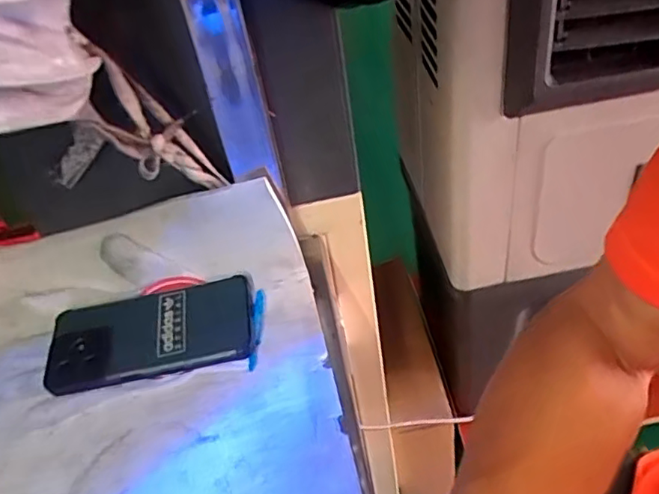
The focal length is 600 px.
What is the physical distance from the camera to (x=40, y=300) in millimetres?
529

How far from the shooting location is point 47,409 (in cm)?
46.4

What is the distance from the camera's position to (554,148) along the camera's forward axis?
680mm

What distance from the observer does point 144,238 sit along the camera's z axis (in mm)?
535

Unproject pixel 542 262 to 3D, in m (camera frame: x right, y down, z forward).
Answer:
(0.287, 0.021, 0.802)

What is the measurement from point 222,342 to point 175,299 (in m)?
0.064

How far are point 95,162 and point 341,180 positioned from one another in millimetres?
218

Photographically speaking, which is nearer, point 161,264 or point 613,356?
point 613,356

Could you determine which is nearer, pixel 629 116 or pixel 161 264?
pixel 161 264

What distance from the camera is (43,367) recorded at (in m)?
0.489

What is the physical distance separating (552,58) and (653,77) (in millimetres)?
116

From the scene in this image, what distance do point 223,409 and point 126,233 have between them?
7.37 inches

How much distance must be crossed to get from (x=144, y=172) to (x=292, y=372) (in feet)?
0.612

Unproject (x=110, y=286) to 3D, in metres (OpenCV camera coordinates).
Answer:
(-0.195, 0.035, 0.536)

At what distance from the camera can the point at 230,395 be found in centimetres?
45.9

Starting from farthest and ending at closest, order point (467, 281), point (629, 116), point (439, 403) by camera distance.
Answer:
point (439, 403), point (467, 281), point (629, 116)

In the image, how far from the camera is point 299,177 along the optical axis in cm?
56.4

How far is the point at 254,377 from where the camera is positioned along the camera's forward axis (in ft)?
1.528

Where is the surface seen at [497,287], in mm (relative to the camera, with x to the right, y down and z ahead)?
(233, 56, 825)

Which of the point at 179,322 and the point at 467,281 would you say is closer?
the point at 179,322

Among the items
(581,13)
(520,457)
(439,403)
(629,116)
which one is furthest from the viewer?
(439,403)

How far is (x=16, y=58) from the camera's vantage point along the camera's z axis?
28.9cm

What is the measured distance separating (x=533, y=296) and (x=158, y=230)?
0.546 metres
